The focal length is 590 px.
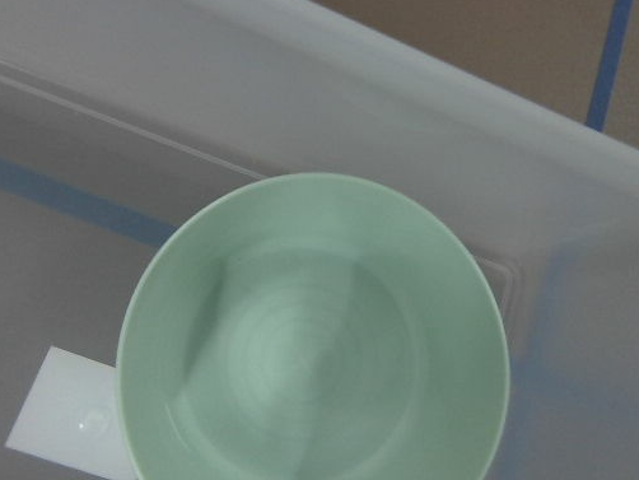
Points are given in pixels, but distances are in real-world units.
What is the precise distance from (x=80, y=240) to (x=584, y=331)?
0.185 meters

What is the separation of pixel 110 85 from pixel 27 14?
1.58 inches

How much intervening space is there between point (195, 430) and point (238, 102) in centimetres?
11.5

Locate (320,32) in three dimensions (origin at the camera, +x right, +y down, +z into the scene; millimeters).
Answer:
(0, -50, 141)

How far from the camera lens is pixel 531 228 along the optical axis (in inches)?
8.89

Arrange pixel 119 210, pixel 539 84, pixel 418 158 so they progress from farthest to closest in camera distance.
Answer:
pixel 539 84 → pixel 119 210 → pixel 418 158

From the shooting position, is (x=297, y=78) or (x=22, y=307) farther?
(x=22, y=307)

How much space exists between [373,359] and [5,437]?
0.130m

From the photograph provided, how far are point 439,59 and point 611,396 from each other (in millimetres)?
154

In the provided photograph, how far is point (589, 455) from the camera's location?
19.5 cm

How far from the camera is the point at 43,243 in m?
0.210

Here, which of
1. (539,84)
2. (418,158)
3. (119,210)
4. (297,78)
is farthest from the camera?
(539,84)

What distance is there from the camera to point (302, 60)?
0.509 feet

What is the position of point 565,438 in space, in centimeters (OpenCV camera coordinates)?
(8.5, 6.9, 20.7)

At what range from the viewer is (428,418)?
0.221 meters

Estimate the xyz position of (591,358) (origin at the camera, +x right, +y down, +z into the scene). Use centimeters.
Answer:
(9.6, 4.2, 20.9)

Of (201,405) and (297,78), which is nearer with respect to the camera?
(297,78)

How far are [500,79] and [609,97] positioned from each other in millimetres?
60

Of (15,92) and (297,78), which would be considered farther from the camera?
(15,92)

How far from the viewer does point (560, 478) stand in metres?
0.203

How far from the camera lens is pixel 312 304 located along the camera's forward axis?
227 mm

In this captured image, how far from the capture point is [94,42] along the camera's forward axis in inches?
7.22

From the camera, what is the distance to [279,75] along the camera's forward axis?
6.61 inches
